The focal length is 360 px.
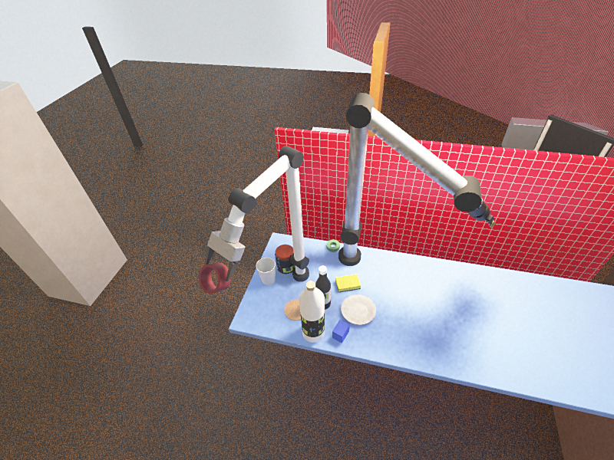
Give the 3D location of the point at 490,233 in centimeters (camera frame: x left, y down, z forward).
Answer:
(-89.3, 1.7, 173.3)

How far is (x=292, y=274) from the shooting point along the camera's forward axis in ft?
5.14

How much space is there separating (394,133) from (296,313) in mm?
796

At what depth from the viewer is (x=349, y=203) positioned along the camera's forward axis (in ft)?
4.57

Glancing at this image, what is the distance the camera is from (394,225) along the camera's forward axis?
1.85 m

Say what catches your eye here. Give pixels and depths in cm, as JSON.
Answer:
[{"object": "jar", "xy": [284, 258], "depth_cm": 153.2}, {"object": "coaster", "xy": [292, 310], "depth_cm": 146.7}, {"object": "bottle", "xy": [324, 285], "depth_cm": 136.1}, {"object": "plate", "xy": [358, 309], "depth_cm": 145.6}]

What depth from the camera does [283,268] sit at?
5.169 ft

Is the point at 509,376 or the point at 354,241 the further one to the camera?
the point at 354,241

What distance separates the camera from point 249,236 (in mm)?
2931

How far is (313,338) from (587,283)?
1186 millimetres

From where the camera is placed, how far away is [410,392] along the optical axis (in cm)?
199.5

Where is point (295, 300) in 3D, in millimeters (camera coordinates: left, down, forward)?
(47, 299, 1498)

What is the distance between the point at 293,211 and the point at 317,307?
0.35 metres

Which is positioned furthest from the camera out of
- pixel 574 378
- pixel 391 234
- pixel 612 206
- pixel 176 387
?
pixel 176 387

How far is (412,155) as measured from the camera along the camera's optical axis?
111.1 centimetres

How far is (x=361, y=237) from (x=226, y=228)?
41.53 inches

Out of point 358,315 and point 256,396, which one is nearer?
point 358,315

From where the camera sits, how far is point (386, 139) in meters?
1.13
